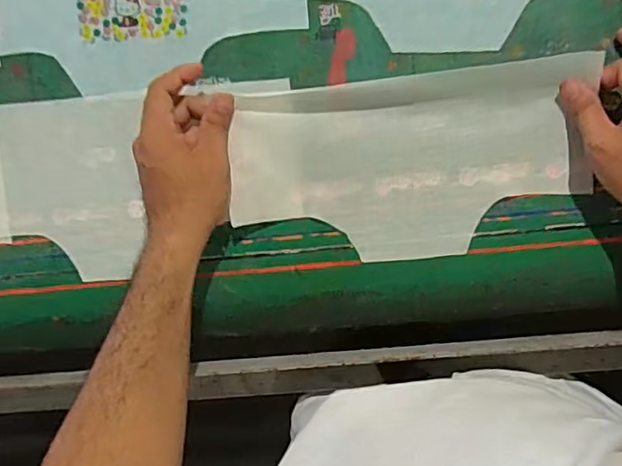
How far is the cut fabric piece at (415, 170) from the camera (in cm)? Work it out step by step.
Endpoints: (230, 189), (580, 147)
True size ≈ 31.1 cm
Apparent size = √((580 − 230)² + (189 − 147)²) = 353 px
Focal length ≈ 560 px
Depth = focal length × true size ÷ apparent size = 560 × 31.1 ÷ 353 = 49.3 cm
